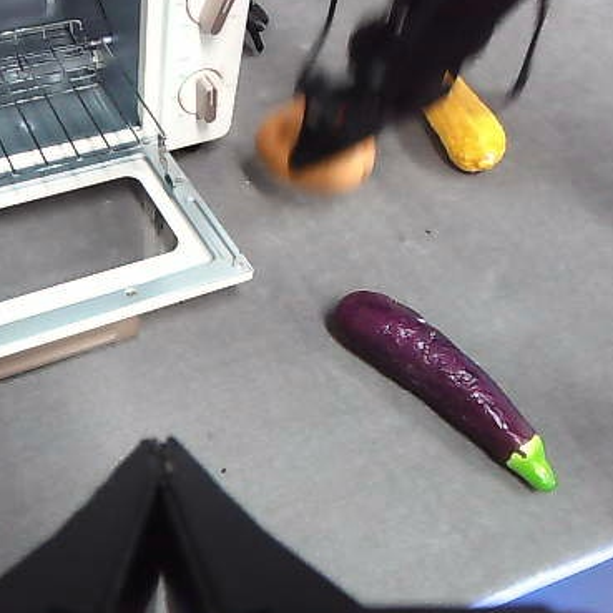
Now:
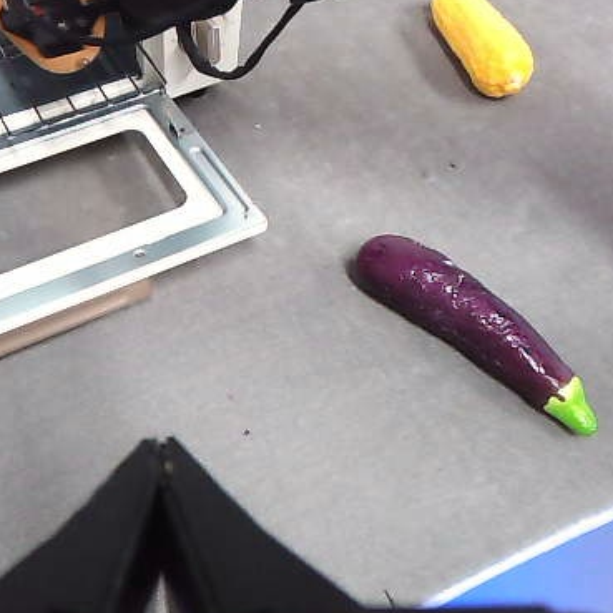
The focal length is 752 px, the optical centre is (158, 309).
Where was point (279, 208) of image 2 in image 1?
[264, 260]
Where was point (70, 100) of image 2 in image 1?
[73, 145]
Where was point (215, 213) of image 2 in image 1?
[204, 259]
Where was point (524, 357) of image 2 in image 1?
[488, 413]
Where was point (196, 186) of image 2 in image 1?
[188, 233]
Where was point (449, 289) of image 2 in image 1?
[421, 345]
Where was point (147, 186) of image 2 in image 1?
[139, 231]
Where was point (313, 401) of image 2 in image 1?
[288, 444]
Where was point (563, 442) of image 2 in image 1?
[524, 497]
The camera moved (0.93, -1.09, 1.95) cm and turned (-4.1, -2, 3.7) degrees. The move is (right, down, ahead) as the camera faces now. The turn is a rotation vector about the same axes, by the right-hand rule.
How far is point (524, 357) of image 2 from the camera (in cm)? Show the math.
Match in image 1: (488, 413)
Lens distortion: small
Without the rotation = (488, 413) rotated by (4.1, 2, -3.7) degrees = (522, 337)
Shift in y = 337 - 357 = -20 px
Pixels from centre = 337 - 309 = 28 px
Depth = (focal length * move down - pixels from centre * move ahead) / shift = (752 * (-1.09) - 28 * 1.95) / (-20) = (-819.68 - 54.6) / (-20) = -874.28 / (-20) = 43.7 cm
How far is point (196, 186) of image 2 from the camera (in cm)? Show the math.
Match in image 1: (188, 233)
Lens distortion: small
Without the rotation = (188, 233) rotated by (4.1, 2, -3.7) degrees = (208, 175)
Shift in x = 208 - 196 = 12 px
Pixels from centre = 208 - 158 = 50 px
Depth = (focal length * move right - pixels from centre * move ahead) / shift = (752 * 0.93 - 50 * 1.95) / 12 = (699.36 - 97.5) / 12 = 601.86 / 12 = 50.2 cm
